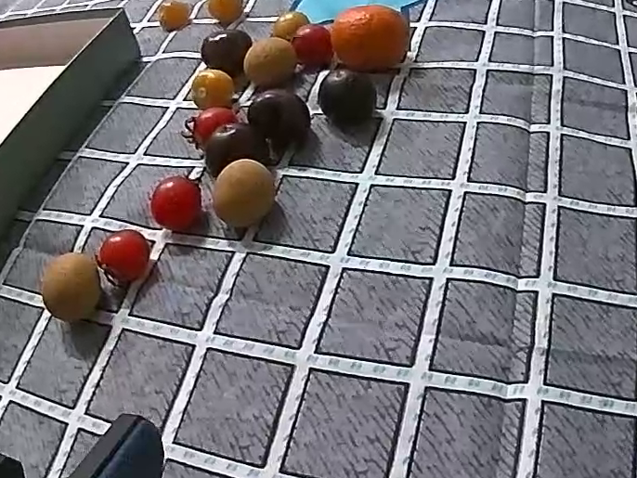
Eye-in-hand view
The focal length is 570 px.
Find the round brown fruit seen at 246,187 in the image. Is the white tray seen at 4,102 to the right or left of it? left
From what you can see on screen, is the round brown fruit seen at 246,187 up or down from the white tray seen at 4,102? down
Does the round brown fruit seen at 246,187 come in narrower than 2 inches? yes
